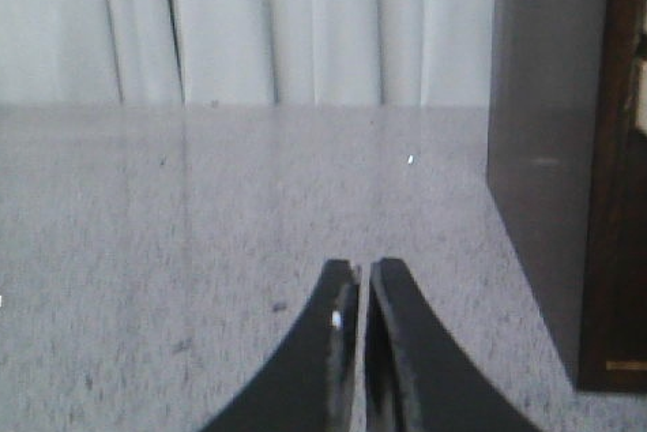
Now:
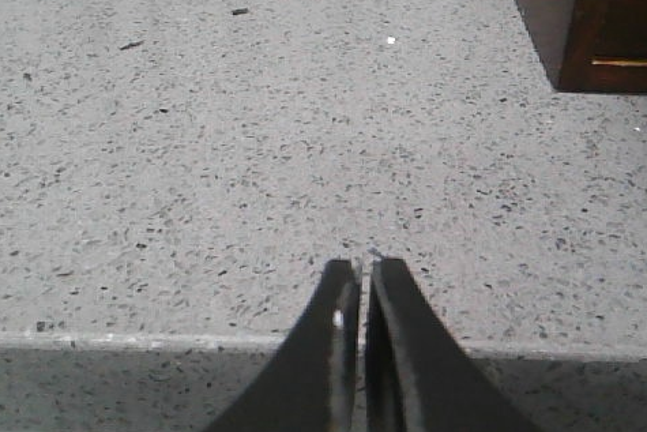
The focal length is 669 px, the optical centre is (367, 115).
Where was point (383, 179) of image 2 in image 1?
out of view
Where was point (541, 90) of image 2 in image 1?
[562, 392]
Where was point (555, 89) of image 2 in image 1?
[575, 390]
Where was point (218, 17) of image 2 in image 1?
[260, 314]
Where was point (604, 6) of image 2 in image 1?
[608, 314]
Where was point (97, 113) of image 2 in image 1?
[149, 425]
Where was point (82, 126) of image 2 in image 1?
out of view
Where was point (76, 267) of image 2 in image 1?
out of view
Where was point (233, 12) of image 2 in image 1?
[273, 309]
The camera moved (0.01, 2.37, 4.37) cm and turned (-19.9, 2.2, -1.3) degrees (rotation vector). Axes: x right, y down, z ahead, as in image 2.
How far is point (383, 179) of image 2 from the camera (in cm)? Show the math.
Same point in image 1: out of view, so can't triangulate
Depth by eye ≈ 22.1 cm
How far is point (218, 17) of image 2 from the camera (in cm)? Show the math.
Same point in image 1: (260, 314)
Lens distortion: small
With the camera's turn undone = (260, 314) rotated by (19.9, -2.2, 1.3) degrees = (236, 74)
Shift in y = 74 - 17 = 57 px
Pixels from centre = 74 - 115 = -41 px
Depth = (focal length × move down - pixels from centre × move ahead) / shift = (669 × 2.37 - (-41) × 4.37) / 57 = (1585.53 - (-179.17)) / 57 = 1764.7 / 57 = 31.0 cm
